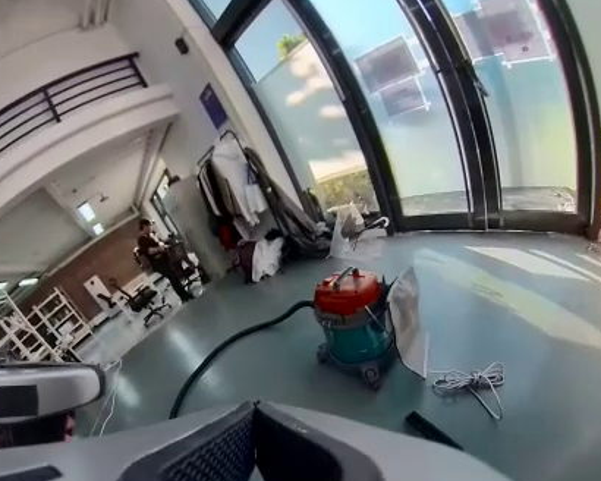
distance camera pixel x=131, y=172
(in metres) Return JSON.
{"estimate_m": 4.03}
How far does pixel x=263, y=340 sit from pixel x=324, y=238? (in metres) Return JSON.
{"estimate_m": 1.26}
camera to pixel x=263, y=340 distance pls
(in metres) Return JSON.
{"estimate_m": 1.37}
